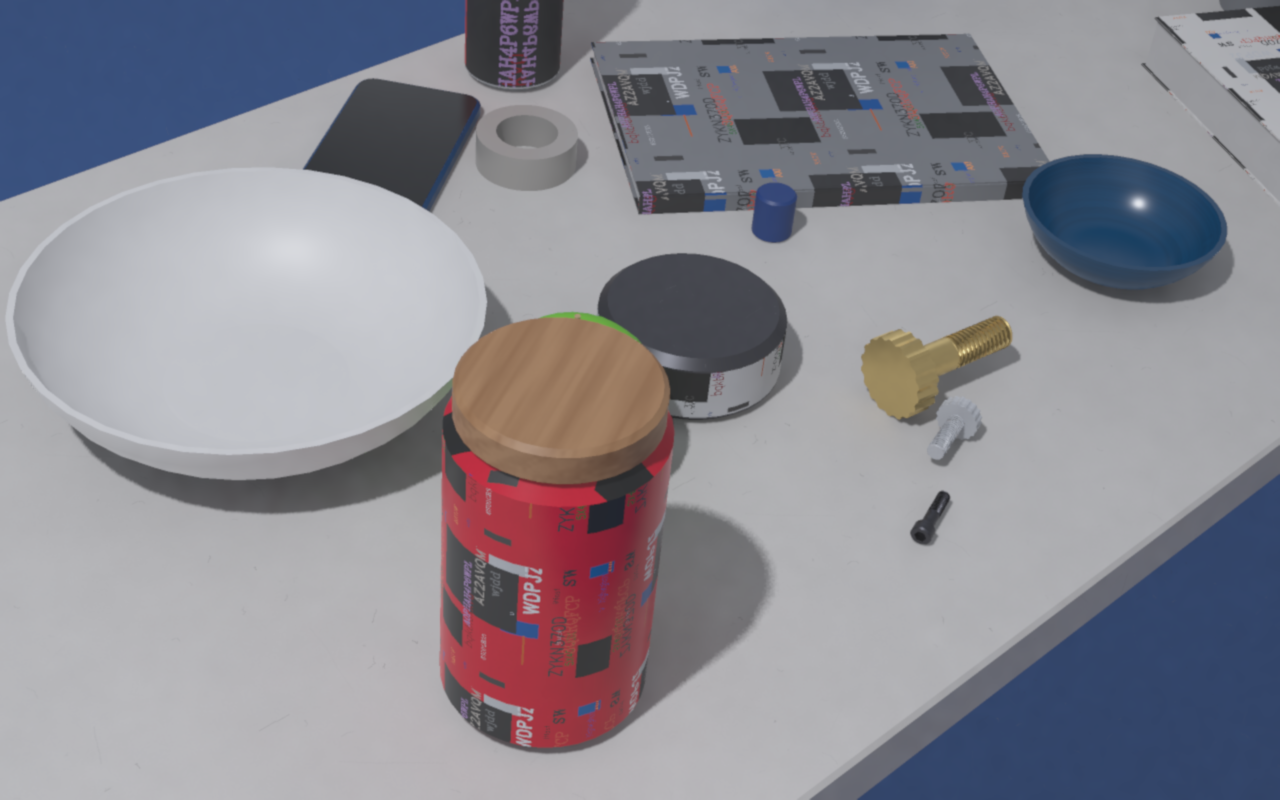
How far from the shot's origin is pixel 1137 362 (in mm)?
873

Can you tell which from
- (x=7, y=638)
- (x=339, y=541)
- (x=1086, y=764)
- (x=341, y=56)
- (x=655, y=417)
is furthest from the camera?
(x=341, y=56)

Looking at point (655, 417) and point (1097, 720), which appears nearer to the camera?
point (655, 417)

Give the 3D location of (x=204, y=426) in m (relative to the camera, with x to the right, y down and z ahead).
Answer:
(-0.184, 0.011, 0.782)

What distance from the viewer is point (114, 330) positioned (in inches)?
32.01

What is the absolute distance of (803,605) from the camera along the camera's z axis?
73.5 cm

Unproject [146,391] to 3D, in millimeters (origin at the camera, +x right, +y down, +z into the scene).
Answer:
(-212, -4, 795)

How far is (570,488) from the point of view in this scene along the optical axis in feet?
1.926

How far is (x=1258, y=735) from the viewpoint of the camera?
68.38 inches

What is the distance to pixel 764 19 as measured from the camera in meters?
1.100

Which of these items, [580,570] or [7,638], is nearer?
[580,570]

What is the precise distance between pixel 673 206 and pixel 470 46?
16.2cm

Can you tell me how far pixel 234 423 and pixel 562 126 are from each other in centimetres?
26.4

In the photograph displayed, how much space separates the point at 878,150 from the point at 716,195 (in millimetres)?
101

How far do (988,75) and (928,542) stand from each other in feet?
1.252

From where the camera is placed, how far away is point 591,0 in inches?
43.36

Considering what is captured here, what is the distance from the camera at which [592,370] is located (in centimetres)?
60.8
